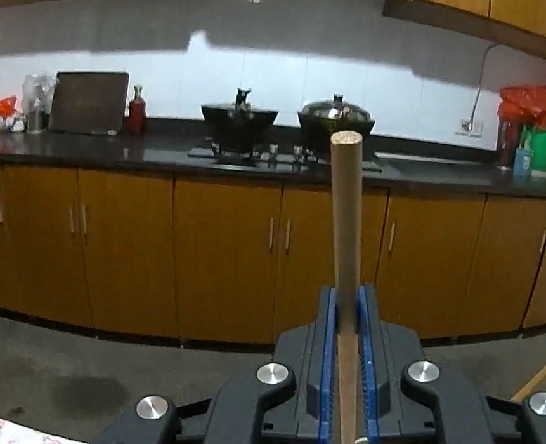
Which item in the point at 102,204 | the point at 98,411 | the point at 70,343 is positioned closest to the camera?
the point at 98,411

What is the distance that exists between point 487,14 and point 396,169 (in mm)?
827

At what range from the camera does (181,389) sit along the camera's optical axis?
1311 mm

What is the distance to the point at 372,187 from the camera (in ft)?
4.44

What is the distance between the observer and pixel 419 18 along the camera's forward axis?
5.240 feet

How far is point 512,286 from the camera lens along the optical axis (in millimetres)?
1508

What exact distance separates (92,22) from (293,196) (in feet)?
4.55

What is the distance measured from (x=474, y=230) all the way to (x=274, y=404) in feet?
5.11

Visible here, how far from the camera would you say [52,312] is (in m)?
1.49

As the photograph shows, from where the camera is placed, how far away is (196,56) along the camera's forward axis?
1.73 m

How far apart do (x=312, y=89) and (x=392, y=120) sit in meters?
0.43

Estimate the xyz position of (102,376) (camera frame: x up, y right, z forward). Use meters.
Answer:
(-0.579, -0.668, 1.308)

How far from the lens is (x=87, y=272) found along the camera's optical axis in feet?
4.65

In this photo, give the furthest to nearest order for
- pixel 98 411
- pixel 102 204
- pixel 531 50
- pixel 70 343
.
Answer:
pixel 531 50 > pixel 70 343 > pixel 102 204 > pixel 98 411

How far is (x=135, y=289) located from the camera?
1.45m

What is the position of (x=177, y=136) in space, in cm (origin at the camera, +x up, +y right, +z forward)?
(38.6, -45.3, 175.2)

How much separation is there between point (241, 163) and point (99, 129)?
0.85 m

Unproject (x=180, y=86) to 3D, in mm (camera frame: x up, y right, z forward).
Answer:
(629, -460, 1760)

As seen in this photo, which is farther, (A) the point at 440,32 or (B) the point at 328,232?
(A) the point at 440,32

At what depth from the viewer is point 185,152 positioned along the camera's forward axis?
58.32 inches

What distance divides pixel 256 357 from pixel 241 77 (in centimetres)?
124.5

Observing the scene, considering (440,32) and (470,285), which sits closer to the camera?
(470,285)
